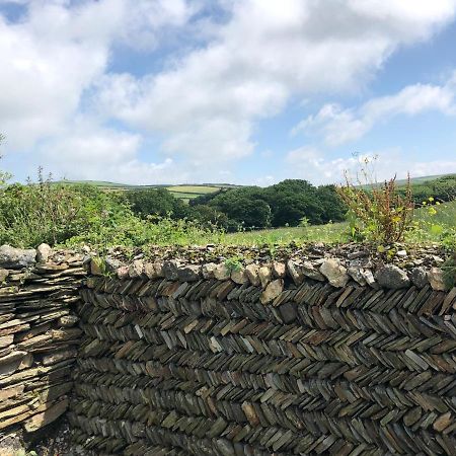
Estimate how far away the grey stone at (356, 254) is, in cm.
478.9
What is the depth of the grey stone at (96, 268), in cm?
607.8
